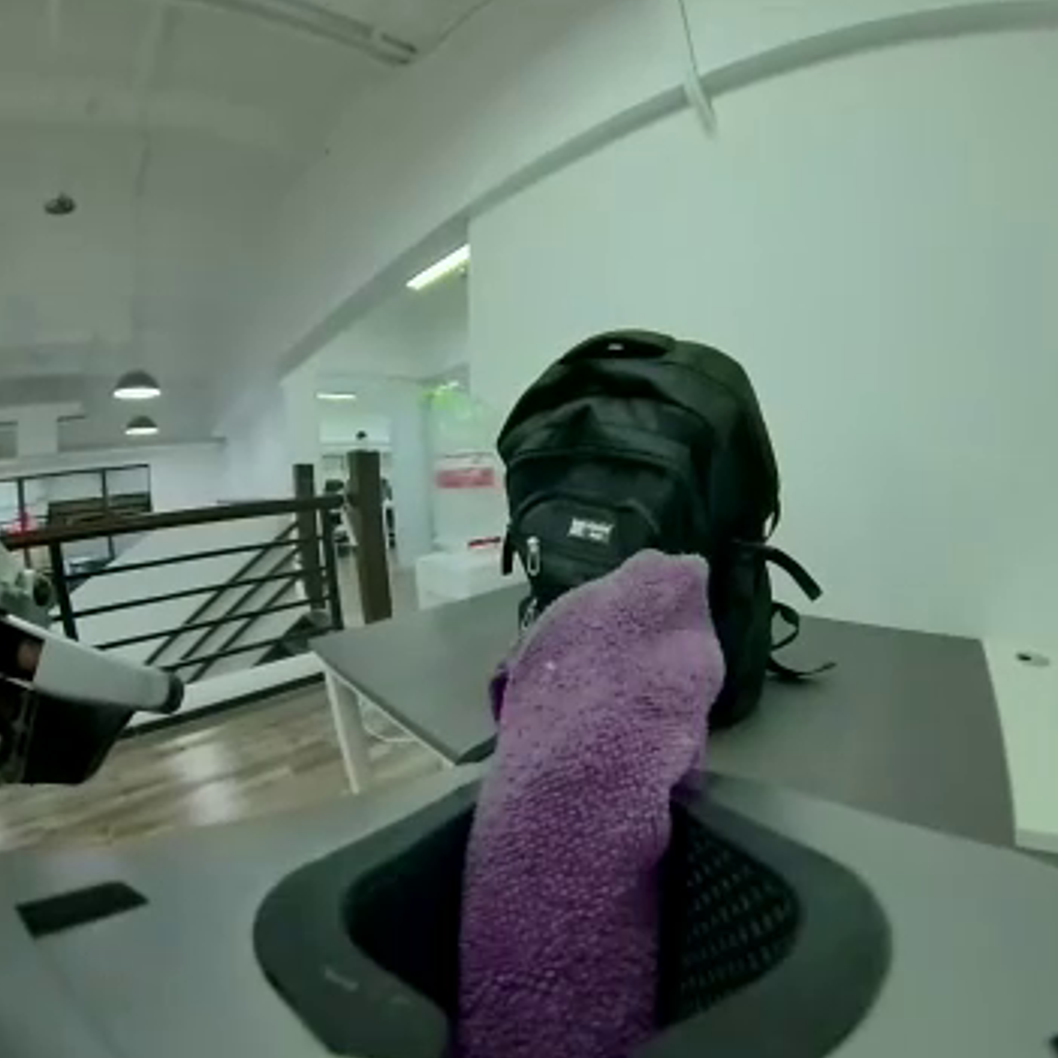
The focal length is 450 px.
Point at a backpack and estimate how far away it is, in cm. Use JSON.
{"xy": [643, 489], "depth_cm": 44.7}
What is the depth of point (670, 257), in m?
1.08
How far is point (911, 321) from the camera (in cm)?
74.5
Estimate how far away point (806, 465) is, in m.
0.94
